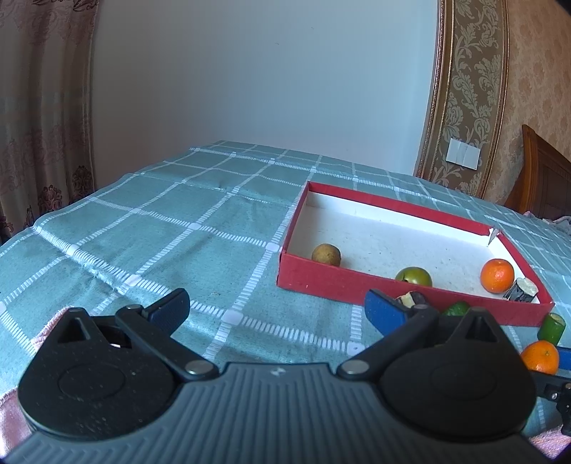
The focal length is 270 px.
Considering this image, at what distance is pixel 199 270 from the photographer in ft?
0.741

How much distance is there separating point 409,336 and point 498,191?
134.8 centimetres

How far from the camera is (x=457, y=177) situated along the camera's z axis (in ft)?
2.824

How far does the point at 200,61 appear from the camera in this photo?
750mm

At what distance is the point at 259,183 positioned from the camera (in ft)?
1.431

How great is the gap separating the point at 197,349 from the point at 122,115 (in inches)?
38.08

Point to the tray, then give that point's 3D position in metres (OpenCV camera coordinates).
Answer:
[321,281], at (0.033, 0.042, 0.199)

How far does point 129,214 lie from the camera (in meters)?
0.293

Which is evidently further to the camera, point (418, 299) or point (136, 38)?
point (136, 38)

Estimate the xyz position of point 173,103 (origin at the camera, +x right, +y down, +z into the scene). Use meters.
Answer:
(-0.362, -0.429, 0.808)

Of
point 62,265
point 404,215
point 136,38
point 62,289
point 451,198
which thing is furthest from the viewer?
point 136,38

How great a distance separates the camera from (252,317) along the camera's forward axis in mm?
184

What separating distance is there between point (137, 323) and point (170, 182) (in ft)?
1.158

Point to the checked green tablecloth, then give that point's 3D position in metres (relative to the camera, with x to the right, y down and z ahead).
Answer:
[160, 228], at (-0.129, 0.002, 0.274)

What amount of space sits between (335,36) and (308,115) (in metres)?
0.305

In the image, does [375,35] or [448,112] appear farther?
[448,112]

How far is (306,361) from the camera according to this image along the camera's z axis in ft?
0.507

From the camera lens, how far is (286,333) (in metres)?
0.174

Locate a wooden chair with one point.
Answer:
(542, 186)

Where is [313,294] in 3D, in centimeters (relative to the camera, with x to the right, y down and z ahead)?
(2.9, 5.5, 20.9)
